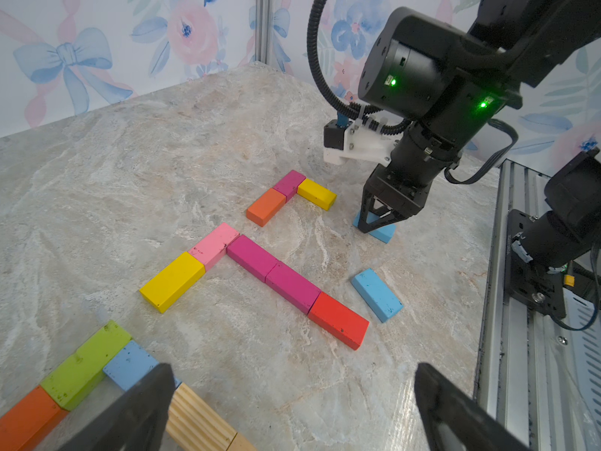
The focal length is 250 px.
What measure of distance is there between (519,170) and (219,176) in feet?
2.110

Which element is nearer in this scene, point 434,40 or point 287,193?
point 434,40

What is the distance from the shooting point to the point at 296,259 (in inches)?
12.90

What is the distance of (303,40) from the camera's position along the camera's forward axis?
70.8 centimetres

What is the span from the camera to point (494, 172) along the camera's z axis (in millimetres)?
551

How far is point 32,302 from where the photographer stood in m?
0.243

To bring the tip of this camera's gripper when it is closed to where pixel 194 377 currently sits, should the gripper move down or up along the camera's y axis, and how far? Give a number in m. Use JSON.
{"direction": "down", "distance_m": 0.078}

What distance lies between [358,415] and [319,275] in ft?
0.457

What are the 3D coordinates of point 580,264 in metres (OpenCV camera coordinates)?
(0.447, 0.057, 0.412)

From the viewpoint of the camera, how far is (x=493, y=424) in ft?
0.213

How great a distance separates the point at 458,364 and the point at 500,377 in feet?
0.156

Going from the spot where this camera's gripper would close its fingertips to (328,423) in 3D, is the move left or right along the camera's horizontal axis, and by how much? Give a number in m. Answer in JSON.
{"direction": "right", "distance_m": 0.027}

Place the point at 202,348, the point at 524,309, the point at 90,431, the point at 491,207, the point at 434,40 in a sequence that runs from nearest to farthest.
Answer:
the point at 90,431 → the point at 434,40 → the point at 202,348 → the point at 524,309 → the point at 491,207

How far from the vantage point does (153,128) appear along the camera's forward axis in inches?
18.01

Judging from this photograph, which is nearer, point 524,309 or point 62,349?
point 62,349

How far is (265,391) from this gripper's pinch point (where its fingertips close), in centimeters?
16.5

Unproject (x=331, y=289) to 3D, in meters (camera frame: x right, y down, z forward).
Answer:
(0.038, 0.074, 0.307)

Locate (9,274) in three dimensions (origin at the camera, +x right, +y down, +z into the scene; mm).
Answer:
(-305, 48, 256)

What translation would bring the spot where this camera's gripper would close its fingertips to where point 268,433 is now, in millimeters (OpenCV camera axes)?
(-25, 113, 116)

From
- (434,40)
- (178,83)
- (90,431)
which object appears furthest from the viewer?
(178,83)

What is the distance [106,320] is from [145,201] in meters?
0.159

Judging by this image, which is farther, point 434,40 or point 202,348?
point 202,348

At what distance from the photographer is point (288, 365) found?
24.6 cm

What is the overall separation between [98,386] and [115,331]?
0.136ft

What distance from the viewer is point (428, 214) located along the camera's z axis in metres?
0.430

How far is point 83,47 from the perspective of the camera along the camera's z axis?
0.437m

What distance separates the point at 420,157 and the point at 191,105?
47.1cm
